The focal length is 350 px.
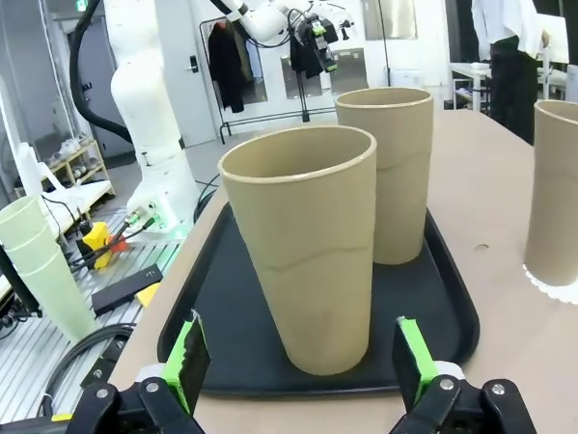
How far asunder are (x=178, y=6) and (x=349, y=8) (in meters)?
1.99

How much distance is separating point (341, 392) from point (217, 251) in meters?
0.24

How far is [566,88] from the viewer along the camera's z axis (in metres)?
2.17

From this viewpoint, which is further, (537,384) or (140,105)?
(140,105)

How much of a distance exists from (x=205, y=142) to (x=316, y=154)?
4255mm

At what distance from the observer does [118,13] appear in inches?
21.67

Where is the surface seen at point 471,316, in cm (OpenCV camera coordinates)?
(14.1, 7.6, 23.7)

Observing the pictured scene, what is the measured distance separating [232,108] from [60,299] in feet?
12.14

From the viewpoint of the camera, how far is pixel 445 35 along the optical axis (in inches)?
144.15

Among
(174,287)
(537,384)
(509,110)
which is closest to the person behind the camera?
(537,384)

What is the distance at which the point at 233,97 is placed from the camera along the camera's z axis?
380.0 centimetres

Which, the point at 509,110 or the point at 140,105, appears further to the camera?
the point at 509,110

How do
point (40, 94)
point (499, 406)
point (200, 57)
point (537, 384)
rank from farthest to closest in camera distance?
point (200, 57), point (40, 94), point (537, 384), point (499, 406)

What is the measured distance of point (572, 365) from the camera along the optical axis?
18.3 cm

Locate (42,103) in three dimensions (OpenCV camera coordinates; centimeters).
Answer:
(-218.8, -102.8, 246.3)

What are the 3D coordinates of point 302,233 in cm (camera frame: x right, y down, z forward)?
(0.6, 0.8, 16.6)

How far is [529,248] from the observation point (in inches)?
10.91

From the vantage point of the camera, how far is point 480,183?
0.45m

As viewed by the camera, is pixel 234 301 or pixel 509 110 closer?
pixel 234 301

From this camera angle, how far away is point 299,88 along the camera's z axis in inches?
157.15

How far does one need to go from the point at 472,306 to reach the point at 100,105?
4.66m

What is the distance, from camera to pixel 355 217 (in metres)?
0.17

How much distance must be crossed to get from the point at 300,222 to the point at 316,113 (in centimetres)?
419.6
